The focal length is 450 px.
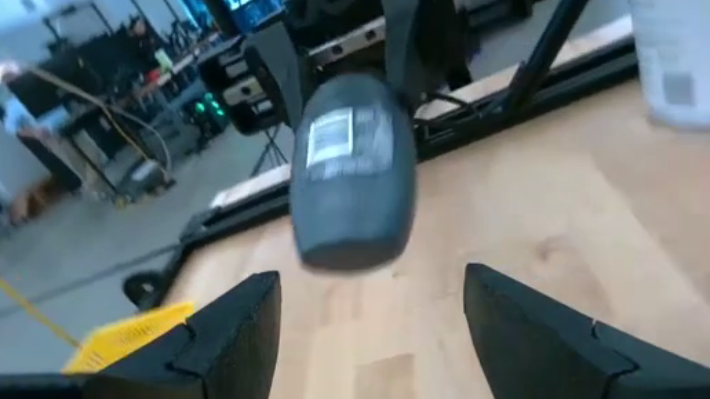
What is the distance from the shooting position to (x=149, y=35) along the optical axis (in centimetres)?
524.9

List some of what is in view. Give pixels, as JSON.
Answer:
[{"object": "bottle", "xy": [353, 184]}]

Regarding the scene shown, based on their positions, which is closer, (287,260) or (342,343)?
(342,343)

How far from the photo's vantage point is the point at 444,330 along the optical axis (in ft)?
1.13

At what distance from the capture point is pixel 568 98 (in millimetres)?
518

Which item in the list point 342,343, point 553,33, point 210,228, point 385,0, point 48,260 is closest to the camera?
point 385,0

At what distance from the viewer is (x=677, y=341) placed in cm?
26.4

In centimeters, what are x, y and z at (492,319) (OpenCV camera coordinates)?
(2.8, 2.4, 9.2)

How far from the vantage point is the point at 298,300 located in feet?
1.50

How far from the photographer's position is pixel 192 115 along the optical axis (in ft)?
16.43

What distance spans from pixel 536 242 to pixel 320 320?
20.3cm

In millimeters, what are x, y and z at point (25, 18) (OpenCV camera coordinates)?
(-3919, -2148, 5039)

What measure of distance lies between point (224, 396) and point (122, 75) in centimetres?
545.1

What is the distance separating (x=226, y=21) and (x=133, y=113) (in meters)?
4.23

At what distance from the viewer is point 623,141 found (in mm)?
427

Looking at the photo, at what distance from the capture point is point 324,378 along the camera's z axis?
0.36m

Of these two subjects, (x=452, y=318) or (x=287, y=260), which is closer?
(x=452, y=318)

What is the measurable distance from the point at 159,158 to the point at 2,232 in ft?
8.89
